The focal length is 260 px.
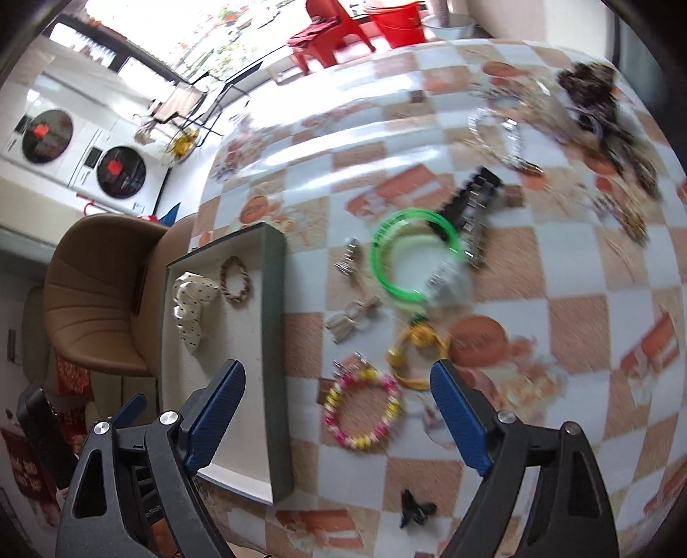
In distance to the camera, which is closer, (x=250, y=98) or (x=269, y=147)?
(x=269, y=147)

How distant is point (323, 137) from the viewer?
11.76 inches

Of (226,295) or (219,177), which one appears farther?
(219,177)

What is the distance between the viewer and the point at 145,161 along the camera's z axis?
163.4 cm

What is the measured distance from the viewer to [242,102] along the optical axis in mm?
1594

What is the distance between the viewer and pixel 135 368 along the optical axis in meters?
0.594

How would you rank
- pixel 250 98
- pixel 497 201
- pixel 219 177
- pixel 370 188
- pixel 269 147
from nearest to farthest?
pixel 497 201 → pixel 370 188 → pixel 269 147 → pixel 219 177 → pixel 250 98

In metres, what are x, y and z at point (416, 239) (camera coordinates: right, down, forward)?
(0.070, -0.047, 0.221)

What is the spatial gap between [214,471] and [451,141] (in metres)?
0.467

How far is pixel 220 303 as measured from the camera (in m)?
0.306

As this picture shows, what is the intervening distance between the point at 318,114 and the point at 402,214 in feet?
0.736

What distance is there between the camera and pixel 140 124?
1.354 m

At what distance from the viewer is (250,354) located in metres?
0.271

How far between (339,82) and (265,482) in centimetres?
54.2

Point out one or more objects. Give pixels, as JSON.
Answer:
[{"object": "beaded pink-and-yellow bracelet", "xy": [363, 409]}, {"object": "green bangle", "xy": [414, 255]}]

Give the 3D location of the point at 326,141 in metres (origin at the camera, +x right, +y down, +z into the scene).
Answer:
(-0.012, -0.191, 0.294)

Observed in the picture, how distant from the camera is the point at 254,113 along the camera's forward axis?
1.272ft

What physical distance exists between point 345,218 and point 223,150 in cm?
32.7
